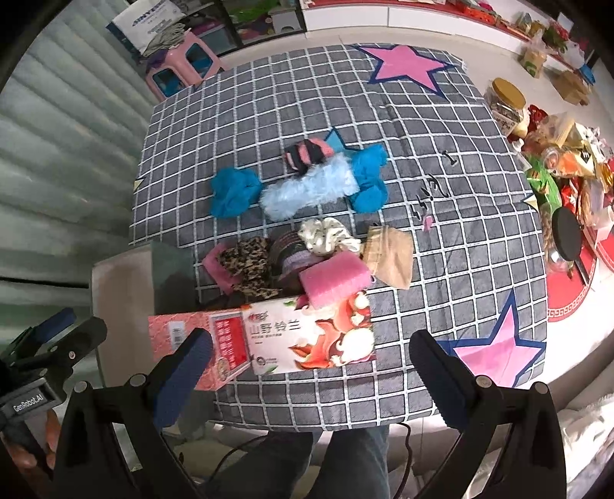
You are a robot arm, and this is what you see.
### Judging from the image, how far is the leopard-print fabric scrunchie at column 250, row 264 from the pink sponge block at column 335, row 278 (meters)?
0.113 m

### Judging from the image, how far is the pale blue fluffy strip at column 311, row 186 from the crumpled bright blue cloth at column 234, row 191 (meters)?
0.115 m

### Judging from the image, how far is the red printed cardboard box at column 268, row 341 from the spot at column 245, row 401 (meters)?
0.144 m

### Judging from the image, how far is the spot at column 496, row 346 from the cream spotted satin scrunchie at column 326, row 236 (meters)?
0.322 m

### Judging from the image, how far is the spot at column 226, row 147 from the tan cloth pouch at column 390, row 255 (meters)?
0.343 m

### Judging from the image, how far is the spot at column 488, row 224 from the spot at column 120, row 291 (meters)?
0.592 m

